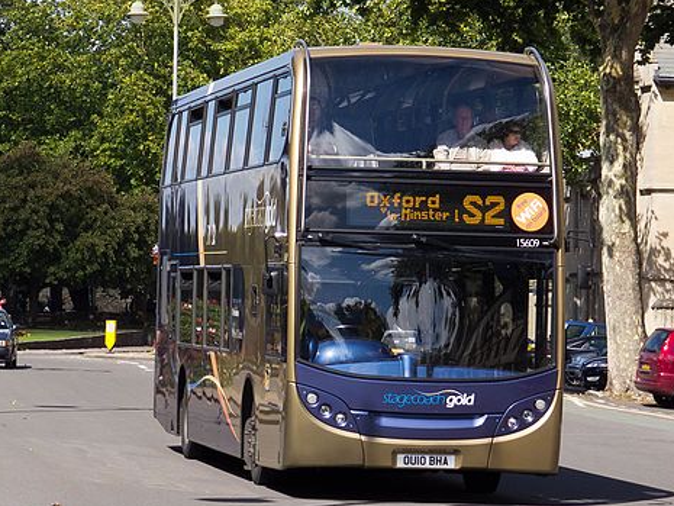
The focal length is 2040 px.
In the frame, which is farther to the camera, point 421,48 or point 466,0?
point 466,0

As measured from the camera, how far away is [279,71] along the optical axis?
61.4 feet

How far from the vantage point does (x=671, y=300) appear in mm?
71402

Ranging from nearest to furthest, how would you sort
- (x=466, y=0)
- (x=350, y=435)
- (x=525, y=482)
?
(x=350, y=435)
(x=525, y=482)
(x=466, y=0)

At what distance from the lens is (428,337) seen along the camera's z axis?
1755 cm

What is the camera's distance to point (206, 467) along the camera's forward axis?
69.4ft

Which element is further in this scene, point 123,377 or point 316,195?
point 123,377

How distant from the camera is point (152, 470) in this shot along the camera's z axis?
66.7 ft

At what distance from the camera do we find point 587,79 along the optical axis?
70.3 meters

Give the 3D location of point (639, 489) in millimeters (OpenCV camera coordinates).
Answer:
(2899, 2263, 19767)

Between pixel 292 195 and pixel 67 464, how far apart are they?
189 inches

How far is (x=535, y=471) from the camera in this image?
697 inches

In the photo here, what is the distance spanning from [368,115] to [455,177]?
36.6 inches

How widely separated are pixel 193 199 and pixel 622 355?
21747 mm

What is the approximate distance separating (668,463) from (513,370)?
269 inches

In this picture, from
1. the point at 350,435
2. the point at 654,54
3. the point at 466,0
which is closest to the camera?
the point at 350,435

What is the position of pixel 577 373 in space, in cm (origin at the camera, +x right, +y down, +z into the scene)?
(569, 285, 4877)

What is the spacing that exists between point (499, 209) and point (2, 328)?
35.5 m

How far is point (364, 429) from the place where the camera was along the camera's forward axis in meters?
17.3

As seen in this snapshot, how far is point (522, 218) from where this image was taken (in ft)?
58.5

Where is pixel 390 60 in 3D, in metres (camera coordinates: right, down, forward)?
(0.47, -1.71, 18.10)

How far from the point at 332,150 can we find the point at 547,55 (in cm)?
4354

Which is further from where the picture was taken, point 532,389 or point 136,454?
point 136,454
